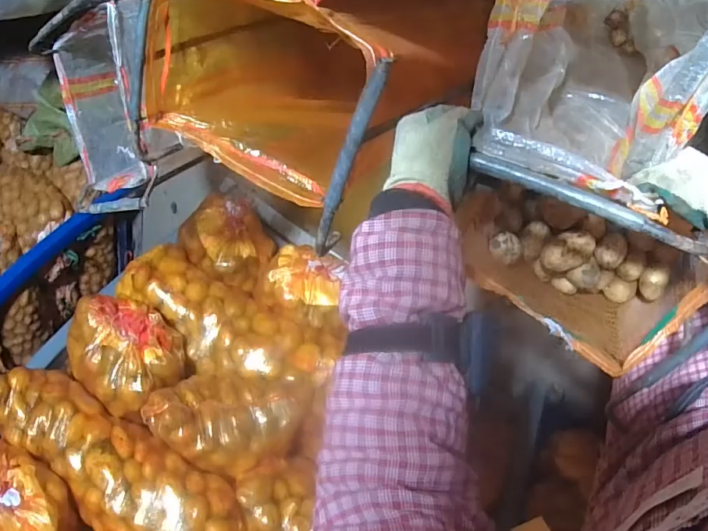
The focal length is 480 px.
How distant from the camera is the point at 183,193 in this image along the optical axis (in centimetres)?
159.2

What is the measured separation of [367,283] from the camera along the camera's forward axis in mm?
349

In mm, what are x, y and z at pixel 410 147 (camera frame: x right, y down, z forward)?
(43, -97, 387)

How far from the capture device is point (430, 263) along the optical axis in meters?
0.343

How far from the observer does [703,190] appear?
322 millimetres

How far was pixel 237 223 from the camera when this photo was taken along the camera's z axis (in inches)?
49.07

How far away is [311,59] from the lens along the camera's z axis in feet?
2.818

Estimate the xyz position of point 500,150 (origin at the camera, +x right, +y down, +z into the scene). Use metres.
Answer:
(0.117, -0.099, 0.382)

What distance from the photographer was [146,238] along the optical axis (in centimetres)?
178.5

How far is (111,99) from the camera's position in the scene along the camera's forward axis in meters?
0.681

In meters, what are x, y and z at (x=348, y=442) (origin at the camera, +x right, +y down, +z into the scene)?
(-0.007, 0.117, 0.306)

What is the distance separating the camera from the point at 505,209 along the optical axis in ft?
1.826
